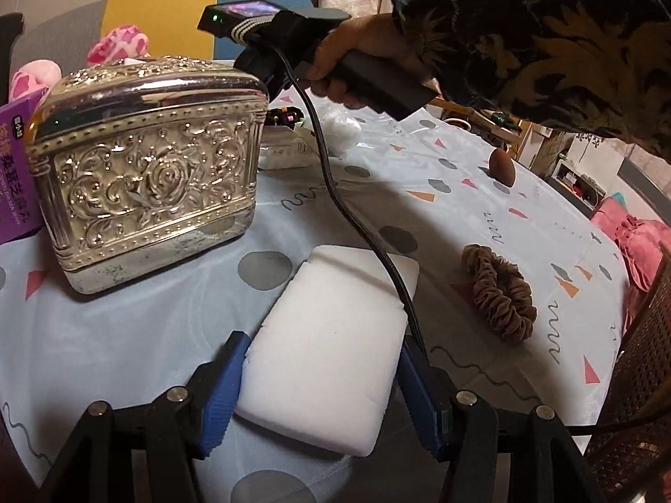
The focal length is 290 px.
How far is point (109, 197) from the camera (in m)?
0.095
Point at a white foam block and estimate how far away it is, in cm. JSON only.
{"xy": [319, 369], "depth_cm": 10.0}
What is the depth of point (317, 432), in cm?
8.4
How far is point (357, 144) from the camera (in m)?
0.349
